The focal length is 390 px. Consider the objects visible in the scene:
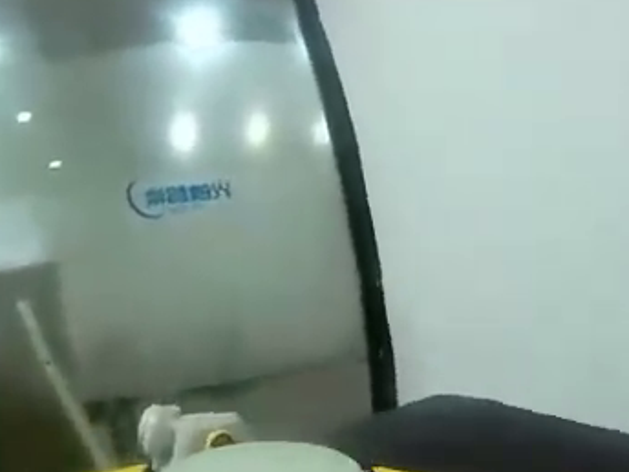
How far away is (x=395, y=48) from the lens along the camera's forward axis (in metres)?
0.791

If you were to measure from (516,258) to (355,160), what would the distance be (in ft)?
1.711

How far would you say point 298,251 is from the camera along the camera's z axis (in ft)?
3.046

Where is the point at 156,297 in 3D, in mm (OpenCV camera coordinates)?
(-347, 130, 790)

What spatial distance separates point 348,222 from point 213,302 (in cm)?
39.7

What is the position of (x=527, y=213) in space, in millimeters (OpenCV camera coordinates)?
(343, -48, 555)

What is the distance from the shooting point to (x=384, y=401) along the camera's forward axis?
93.0 centimetres

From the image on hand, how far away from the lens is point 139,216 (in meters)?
0.805

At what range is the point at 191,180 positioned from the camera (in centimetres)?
86.1

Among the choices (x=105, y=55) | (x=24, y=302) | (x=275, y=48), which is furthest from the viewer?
(x=275, y=48)

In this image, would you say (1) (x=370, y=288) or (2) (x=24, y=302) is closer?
(2) (x=24, y=302)

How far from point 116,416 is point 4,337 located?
1.062 feet

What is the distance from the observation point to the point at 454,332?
2.400ft

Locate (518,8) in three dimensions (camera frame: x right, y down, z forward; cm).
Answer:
(33.9, -38.0, 48.5)

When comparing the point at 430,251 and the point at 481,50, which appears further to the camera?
the point at 430,251

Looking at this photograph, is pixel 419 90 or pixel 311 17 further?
pixel 311 17

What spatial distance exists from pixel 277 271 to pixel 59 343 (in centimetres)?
53.4

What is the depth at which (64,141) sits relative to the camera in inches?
30.08

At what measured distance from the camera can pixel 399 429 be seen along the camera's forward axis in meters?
0.591

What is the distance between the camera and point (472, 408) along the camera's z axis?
615mm

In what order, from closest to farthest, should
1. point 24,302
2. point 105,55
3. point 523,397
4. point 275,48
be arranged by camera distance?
point 523,397
point 24,302
point 105,55
point 275,48

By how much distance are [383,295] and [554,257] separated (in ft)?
1.671

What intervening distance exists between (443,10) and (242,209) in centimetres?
63.2
